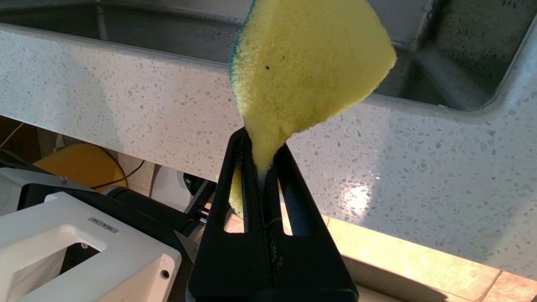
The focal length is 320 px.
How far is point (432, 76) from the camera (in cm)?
28.6
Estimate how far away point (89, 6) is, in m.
0.499
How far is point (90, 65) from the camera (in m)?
0.300
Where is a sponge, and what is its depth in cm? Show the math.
Location: (313, 60)
Edges: (251, 7), (333, 115)
Size in pixels = sqrt((333 - 251)^2 + (115 - 7)^2) = 136 px
Real size: about 4.4 cm
Distance = focal length * real size / size in pixels = 320 * 4.4 / 136 = 10.4 cm
